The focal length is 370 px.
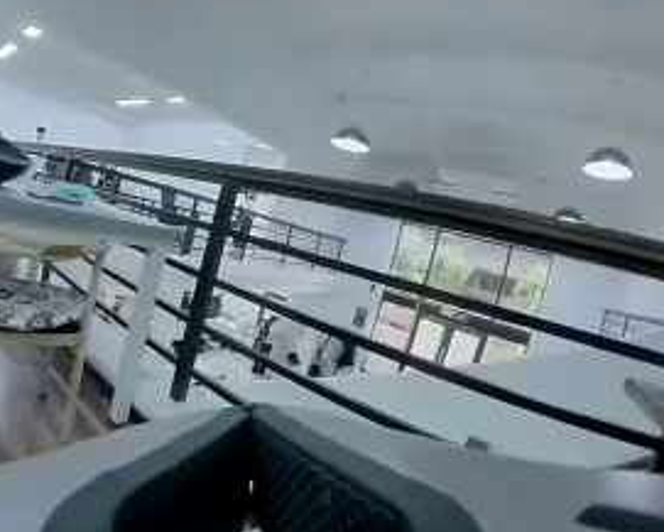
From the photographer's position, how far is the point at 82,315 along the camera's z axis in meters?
0.886

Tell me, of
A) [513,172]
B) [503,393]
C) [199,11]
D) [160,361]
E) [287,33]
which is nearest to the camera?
[503,393]

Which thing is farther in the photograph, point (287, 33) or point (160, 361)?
point (287, 33)

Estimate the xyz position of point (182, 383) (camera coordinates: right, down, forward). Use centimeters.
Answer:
(-53.4, 44.6, 126.3)

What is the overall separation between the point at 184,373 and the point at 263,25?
15.632 feet

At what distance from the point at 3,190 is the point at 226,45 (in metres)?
4.158

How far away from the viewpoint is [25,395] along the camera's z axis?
3.373 feet

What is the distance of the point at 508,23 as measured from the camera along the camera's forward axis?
3.501 meters

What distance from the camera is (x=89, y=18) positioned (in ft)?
8.398

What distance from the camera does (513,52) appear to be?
155.69 inches

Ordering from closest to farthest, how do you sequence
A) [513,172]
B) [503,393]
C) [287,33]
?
[503,393]
[287,33]
[513,172]

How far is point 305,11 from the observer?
393.4 centimetres

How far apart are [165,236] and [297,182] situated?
0.450 meters

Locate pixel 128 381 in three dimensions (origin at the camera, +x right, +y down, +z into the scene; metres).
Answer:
(-0.687, 0.418, 1.135)

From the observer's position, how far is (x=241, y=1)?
3815 millimetres

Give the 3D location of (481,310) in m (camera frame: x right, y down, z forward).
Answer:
(0.359, 0.107, 0.891)

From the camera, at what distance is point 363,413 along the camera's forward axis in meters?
0.983

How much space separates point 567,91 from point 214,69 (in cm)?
457.9

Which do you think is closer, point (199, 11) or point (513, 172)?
point (199, 11)

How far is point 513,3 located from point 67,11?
4.406 meters

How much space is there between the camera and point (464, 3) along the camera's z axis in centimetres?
338.5

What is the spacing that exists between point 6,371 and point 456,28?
16.323 ft

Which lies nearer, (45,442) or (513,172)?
(45,442)
